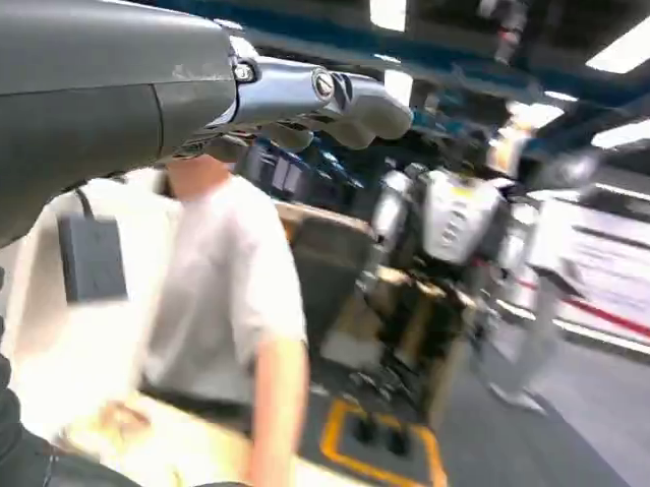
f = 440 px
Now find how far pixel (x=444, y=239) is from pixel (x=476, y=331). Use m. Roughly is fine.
Around 0.4 m
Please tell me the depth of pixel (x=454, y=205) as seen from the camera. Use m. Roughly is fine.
Around 1.6 m
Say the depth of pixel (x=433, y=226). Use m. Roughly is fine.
Around 1.6 m
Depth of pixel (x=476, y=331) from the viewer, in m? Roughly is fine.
Around 1.8 m
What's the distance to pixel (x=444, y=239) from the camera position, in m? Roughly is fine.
Around 1.6 m
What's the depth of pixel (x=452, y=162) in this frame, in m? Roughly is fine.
Around 1.6 m
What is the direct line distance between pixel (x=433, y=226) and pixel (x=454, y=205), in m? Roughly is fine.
Around 0.1 m
